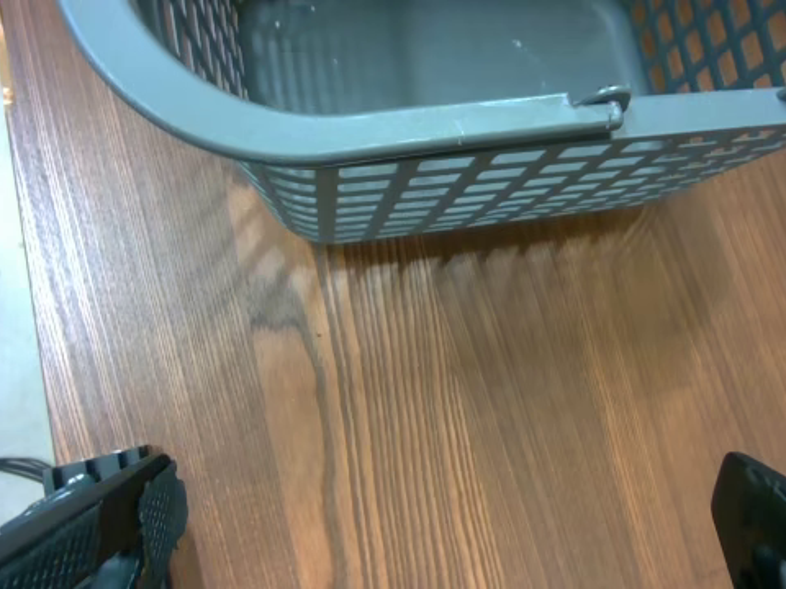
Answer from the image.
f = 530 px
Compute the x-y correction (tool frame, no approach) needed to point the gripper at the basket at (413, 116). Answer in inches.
Left by 0.4 inches, up by 1.9 inches.

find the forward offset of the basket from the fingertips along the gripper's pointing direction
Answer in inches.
4.3 inches.

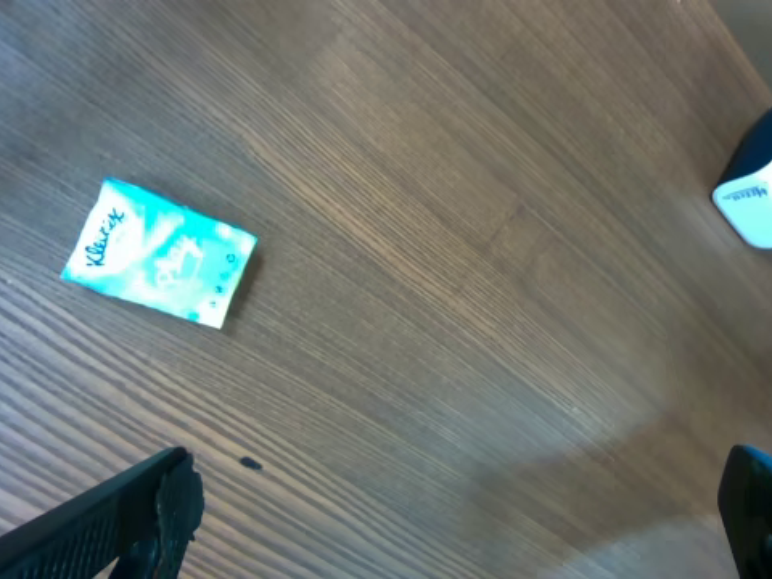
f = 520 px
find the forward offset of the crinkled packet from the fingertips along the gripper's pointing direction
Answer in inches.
6.4 inches.

